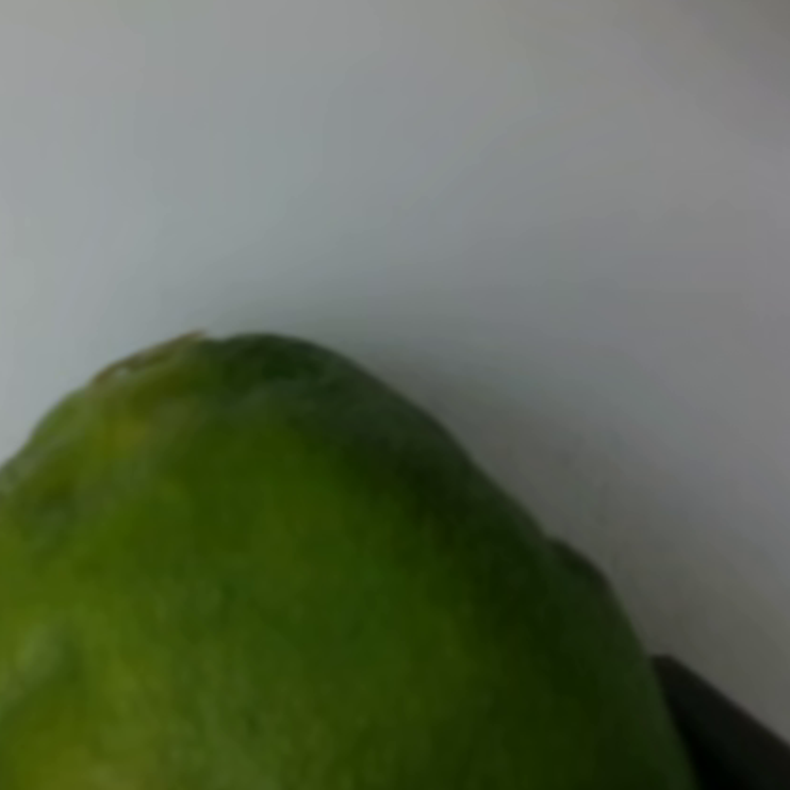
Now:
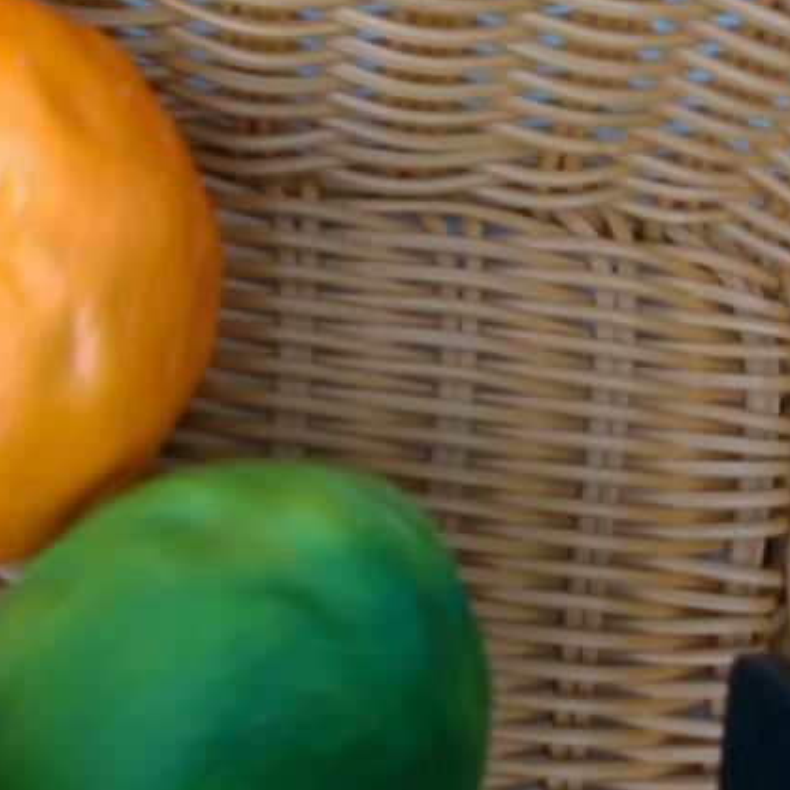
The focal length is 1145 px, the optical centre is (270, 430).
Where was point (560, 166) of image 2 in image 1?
out of view
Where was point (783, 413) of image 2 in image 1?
out of view
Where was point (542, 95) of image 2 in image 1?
out of view
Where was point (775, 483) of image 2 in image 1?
out of view
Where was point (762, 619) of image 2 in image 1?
out of view
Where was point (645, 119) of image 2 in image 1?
out of view
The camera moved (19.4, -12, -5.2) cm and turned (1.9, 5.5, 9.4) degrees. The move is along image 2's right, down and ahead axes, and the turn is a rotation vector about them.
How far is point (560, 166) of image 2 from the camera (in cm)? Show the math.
Match in image 1: out of view, so can't triangulate
Depth by eye ≈ 19.9 cm
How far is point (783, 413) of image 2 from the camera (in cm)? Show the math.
Match in image 1: out of view, so can't triangulate
Depth by eye ≈ 20.3 cm
